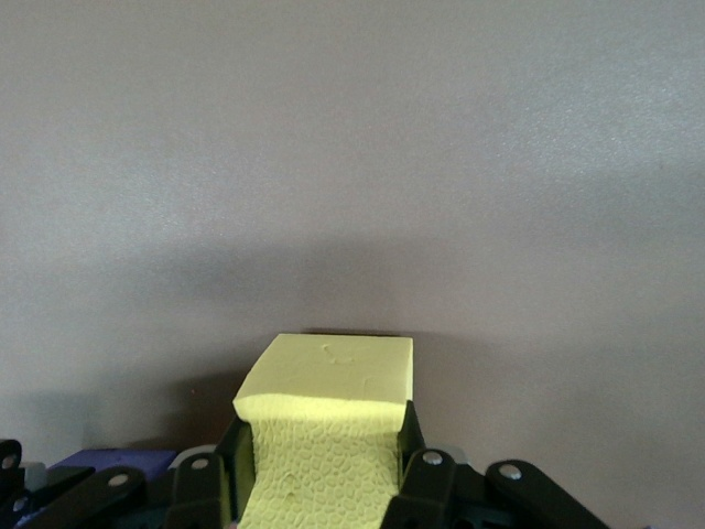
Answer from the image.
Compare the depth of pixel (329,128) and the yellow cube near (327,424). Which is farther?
Pixel (329,128) sits farther back.
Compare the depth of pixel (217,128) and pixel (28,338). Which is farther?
Pixel (28,338) sits farther back.
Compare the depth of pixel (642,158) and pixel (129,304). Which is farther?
Pixel (129,304) sits farther back.
